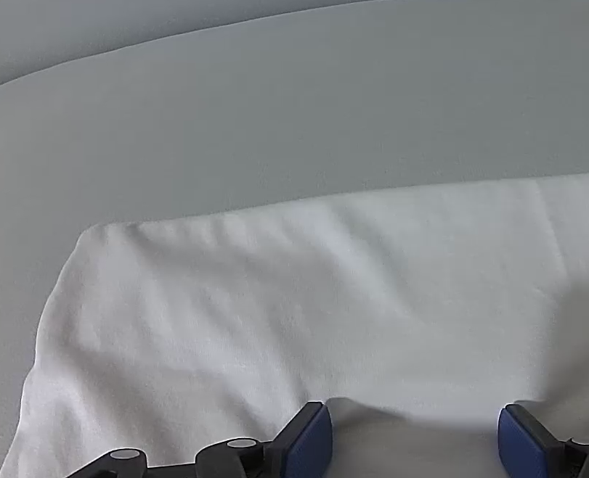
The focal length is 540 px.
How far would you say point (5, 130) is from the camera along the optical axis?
0.41m

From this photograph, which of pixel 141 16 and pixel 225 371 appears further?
pixel 141 16

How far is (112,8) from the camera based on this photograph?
0.48 meters

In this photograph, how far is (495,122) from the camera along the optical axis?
0.883 ft

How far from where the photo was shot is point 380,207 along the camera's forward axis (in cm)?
23.1

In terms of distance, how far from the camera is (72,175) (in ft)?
1.04

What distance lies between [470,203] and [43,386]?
0.624ft

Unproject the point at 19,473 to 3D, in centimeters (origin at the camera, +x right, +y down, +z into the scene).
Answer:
(-10.0, 7.5, 15.7)

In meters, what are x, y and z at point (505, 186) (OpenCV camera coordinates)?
(0.093, -0.025, 0.228)

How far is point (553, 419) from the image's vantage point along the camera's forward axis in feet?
0.46

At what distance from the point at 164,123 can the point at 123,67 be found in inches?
5.26

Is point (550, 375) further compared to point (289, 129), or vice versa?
point (289, 129)

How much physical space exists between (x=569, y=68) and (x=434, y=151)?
5.10 inches

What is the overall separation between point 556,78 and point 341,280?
20.2cm

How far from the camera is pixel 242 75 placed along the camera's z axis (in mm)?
359

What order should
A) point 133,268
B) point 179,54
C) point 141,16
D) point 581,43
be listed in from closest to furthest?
point 133,268 → point 581,43 → point 179,54 → point 141,16

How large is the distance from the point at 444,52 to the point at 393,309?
21.7 centimetres

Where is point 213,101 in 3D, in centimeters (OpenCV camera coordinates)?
(-5.4, -8.8, 33.9)

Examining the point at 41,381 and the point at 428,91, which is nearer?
the point at 41,381

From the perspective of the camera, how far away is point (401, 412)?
156 mm

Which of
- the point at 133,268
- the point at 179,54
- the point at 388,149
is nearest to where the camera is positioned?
the point at 133,268

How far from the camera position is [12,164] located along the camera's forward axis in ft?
1.17

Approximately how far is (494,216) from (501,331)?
0.06 meters
